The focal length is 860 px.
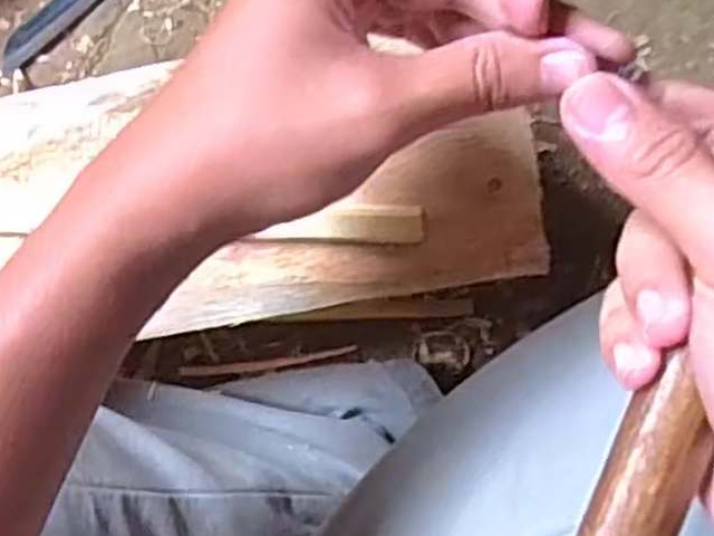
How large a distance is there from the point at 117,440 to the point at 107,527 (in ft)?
0.128

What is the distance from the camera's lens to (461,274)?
376 millimetres

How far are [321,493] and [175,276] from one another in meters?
0.219

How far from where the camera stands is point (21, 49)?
1.513 ft

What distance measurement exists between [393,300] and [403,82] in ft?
0.947

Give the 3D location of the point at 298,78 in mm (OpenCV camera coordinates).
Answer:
(-16, -50, 228)

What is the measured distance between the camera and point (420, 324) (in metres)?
0.514

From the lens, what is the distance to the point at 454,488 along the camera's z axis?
0.382 metres

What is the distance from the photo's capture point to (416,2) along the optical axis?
254mm

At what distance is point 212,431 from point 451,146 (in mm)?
187

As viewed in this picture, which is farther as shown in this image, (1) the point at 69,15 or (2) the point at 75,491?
(1) the point at 69,15

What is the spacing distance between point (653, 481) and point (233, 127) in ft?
0.454

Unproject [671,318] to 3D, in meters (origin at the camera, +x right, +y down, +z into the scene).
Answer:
(0.074, 0.012, 0.228)

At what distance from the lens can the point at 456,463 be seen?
1.261 ft

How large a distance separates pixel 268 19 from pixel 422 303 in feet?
0.995

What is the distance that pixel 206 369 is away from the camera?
1.635 ft

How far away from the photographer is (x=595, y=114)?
0.775 feet

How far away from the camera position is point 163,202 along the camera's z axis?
0.752ft

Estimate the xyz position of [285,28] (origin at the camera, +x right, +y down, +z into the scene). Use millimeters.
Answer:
(-20, -64, 228)
